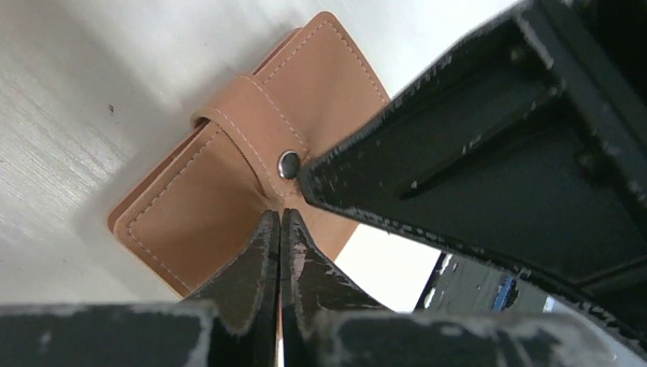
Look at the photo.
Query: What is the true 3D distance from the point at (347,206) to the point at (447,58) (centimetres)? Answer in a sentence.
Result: A straight line from the point at (347,206) to the point at (447,58) would be 5.1 centimetres long.
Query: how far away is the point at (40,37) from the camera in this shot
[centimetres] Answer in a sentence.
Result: The point at (40,37) appears at a camera distance of 12.2 centimetres.
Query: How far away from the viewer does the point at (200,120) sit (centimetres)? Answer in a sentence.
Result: The estimated depth of the point at (200,120) from the camera is 14.0 centimetres.
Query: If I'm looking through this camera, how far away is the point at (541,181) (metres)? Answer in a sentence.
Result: The point at (541,181) sits 0.115 metres from the camera.
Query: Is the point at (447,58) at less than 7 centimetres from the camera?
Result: Nope.
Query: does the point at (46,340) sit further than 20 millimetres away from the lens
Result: Yep.
